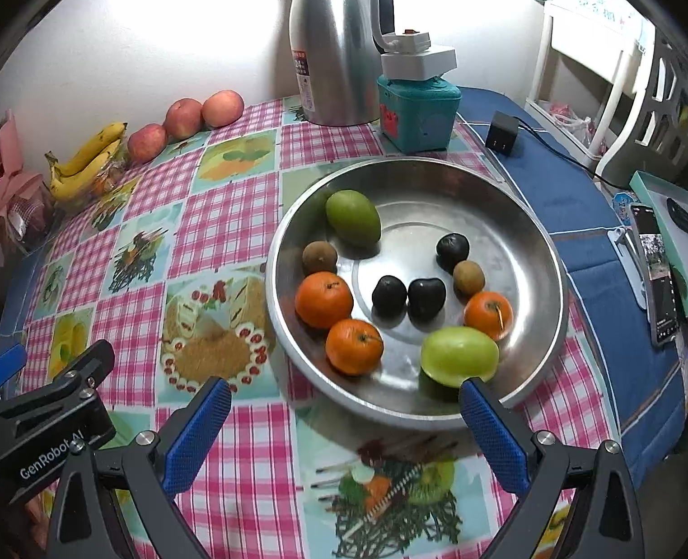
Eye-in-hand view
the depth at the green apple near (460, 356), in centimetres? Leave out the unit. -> 14.9
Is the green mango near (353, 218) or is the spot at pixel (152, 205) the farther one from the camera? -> spot at pixel (152, 205)
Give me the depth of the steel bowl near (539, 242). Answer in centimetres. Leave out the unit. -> 19.5
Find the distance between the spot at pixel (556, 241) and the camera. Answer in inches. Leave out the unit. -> 9.0
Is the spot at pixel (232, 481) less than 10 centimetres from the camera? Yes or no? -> No
